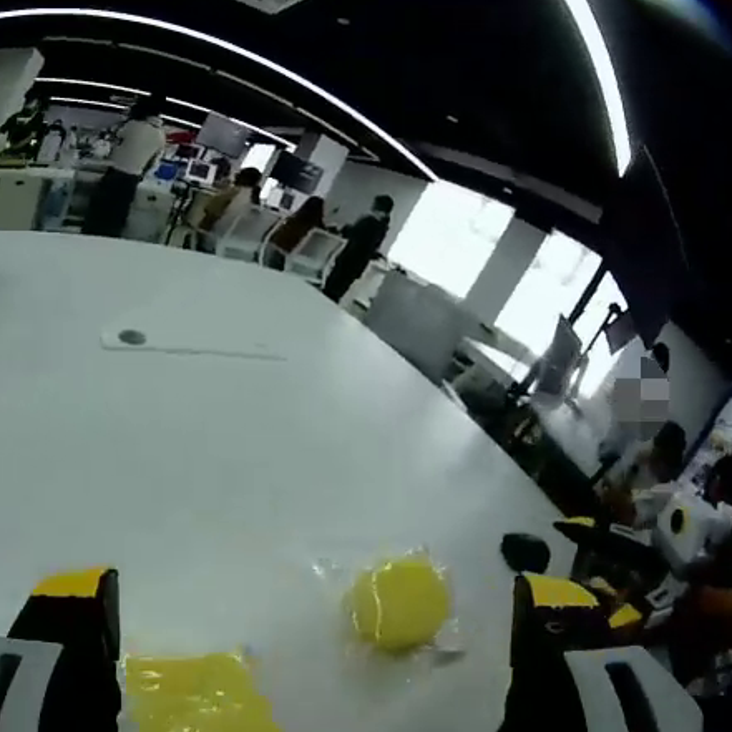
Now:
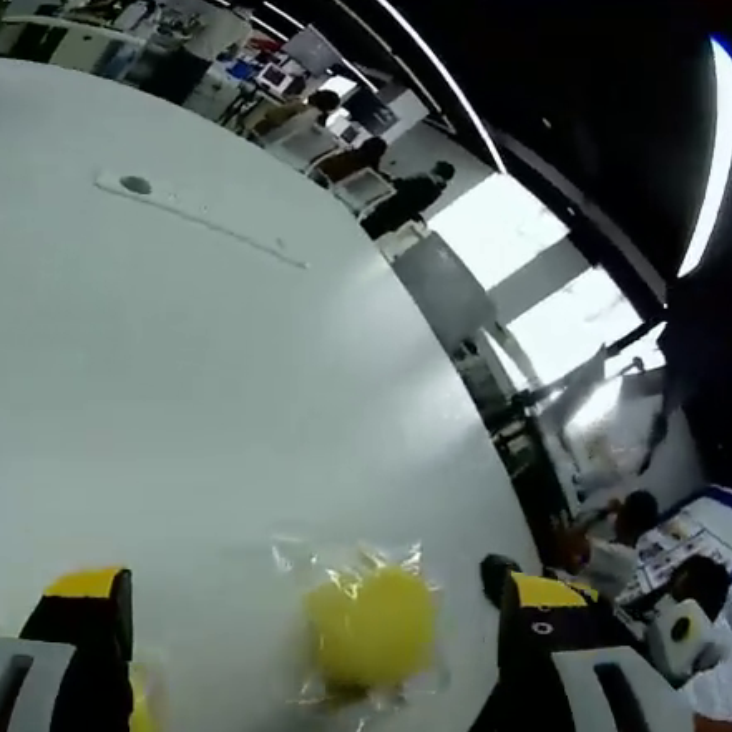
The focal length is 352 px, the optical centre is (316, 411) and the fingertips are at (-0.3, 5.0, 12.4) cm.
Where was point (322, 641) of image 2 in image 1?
[357, 622]
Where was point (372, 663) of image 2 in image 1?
[403, 631]
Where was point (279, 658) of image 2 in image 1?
[331, 639]
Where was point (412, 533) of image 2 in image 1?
[428, 533]
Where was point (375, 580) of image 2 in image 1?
[388, 571]
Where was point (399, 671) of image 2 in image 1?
[427, 633]
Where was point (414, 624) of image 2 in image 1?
[431, 597]
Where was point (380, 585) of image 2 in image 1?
[393, 574]
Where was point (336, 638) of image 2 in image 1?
[367, 618]
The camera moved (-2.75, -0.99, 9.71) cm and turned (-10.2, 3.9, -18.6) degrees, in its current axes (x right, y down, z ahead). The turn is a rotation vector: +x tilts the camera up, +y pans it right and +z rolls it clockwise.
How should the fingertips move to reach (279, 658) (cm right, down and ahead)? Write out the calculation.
Same point in image 1: (331, 639)
Lens distortion: large, but it has little effect on this depth
With the camera's turn undone = (331, 639) rotated by (10.2, -3.9, 18.6) degrees = (249, 550)
Shift in y = 550 - 658 = -108 px
Pixels from centre = 550 - 411 = 139 px
Depth = (focal length * move down - pixels from centre * move ahead) / shift = (352 * (-0.99) - 139 * 9.71) / (-108) = (-348.48 - 1349.69) / (-108) = -1698.17 / (-108) = 15.7 cm
Right of the camera ≈ -2.0 cm
Down from the camera ≈ 13.5 cm
From the fingertips = (right, down, depth) - fingertips = (-2.0, 13.5, 15.7) - (-0.3, 5.0, 12.4) = (-1.7, 8.5, 3.3) cm
Between the fingers? no
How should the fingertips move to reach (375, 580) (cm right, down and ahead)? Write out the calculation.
Same point in image 1: (388, 571)
Lens distortion: large, but it has little effect on this depth
With the camera's turn undone = (388, 571) rotated by (10.2, -3.9, 18.6) degrees = (319, 510)
Shift in y = 510 - 580 = -70 px
Pixels from centre = 510 - 411 = 99 px
Depth = (focal length * move down - pixels from centre * move ahead) / shift = (352 * (-0.99) - 99 * 9.71) / (-70) = (-348.48 - 961.29) / (-70) = -1309.77 / (-70) = 18.7 cm
Right of the camera ≈ 3.5 cm
Down from the camera ≈ 9.9 cm
From the fingertips = (right, down, depth) - fingertips = (3.5, 9.9, 18.7) - (-0.3, 5.0, 12.4) = (3.8, 4.9, 6.3) cm
Between the fingers? no
